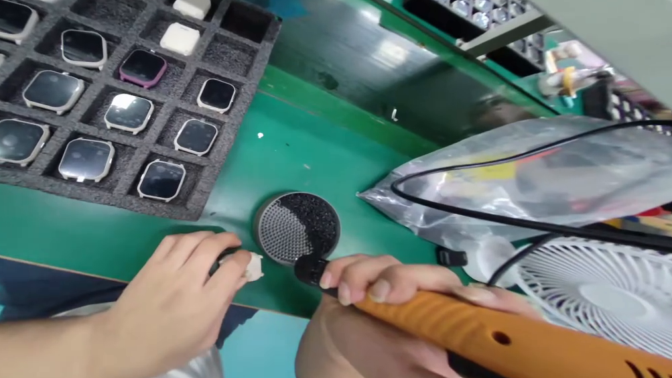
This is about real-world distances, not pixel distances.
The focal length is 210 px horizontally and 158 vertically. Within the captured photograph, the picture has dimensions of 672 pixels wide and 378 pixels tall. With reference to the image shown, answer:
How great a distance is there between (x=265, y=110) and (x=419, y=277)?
0.266m

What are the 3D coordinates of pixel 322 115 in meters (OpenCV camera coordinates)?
(-0.015, -0.148, 0.342)

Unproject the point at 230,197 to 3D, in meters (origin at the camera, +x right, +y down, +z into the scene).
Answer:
(-0.119, 0.018, 0.244)

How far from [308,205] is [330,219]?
0.041 meters

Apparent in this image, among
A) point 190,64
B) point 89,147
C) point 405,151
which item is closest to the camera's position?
point 89,147

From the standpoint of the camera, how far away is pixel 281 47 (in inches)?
11.88

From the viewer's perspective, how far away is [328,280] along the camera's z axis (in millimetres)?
205

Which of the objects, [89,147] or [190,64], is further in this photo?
[190,64]

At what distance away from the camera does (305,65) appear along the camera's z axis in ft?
1.086

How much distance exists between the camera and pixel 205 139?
0.186 meters

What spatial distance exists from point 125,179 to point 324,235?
0.248 m

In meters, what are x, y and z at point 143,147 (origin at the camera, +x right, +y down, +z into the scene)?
(-0.164, -0.046, 0.140)

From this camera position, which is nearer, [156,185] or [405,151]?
[156,185]

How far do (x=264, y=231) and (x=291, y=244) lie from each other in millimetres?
42

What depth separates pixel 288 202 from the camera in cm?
28.0

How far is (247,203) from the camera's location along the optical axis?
0.260 meters

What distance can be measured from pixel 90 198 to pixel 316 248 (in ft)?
0.871

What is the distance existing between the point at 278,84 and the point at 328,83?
0.095m

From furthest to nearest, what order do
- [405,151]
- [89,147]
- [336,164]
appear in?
1. [405,151]
2. [336,164]
3. [89,147]

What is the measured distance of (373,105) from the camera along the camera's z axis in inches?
16.79

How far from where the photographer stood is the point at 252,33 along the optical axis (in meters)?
0.236

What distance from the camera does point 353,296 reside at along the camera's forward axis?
0.630 feet

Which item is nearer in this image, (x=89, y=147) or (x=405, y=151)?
(x=89, y=147)
